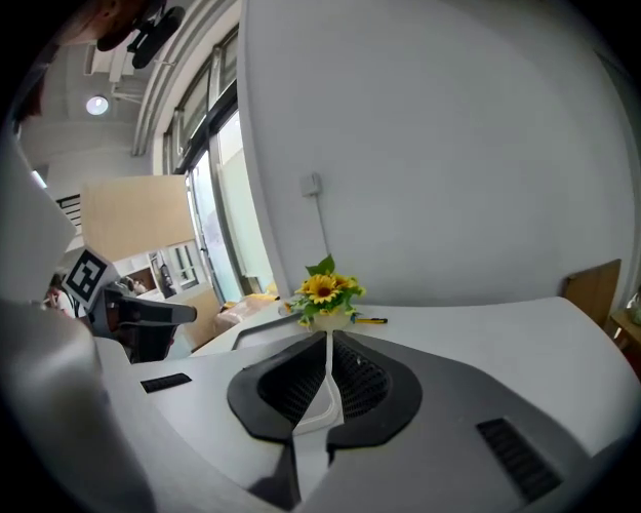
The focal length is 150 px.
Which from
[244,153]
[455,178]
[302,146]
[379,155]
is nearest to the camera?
[455,178]

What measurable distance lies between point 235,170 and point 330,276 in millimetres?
1522

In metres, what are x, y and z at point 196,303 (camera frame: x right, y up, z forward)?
(-1.150, -0.428, 1.193)

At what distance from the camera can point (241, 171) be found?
4.172 feet

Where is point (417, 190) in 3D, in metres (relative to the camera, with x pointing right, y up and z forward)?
(0.329, 0.226, 0.448)

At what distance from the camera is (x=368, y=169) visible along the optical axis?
509 millimetres

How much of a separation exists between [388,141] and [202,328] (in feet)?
6.120

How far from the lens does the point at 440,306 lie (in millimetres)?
488

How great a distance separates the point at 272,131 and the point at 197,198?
1.999 meters

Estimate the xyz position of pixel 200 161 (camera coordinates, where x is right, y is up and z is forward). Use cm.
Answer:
(-167.0, 130.7, 165.1)

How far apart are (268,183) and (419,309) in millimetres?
856

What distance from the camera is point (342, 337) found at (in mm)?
97

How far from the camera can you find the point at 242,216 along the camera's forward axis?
1.408 meters

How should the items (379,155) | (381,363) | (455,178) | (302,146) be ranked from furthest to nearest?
1. (302,146)
2. (379,155)
3. (455,178)
4. (381,363)

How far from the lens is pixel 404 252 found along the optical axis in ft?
1.718

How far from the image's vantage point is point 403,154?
0.435 meters

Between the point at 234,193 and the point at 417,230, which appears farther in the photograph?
the point at 234,193

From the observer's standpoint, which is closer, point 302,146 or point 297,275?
point 302,146

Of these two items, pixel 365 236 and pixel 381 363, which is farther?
pixel 365 236

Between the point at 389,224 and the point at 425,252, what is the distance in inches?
6.55

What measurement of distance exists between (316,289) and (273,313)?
0.341 metres

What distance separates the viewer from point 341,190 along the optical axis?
1.905 feet

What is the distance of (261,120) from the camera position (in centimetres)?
65.8
